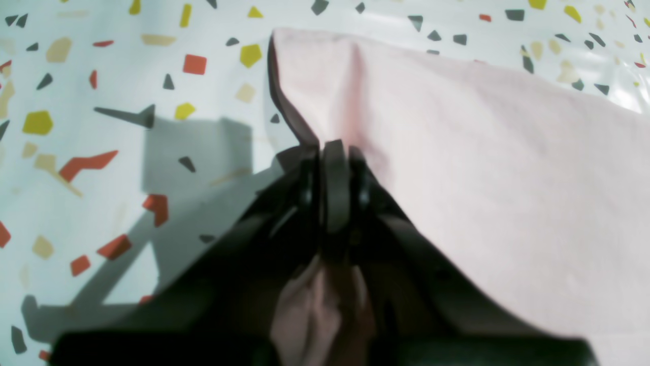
(1) What distance separates the spot at <206, 296> from the camera?
Solution: around 5.5 cm
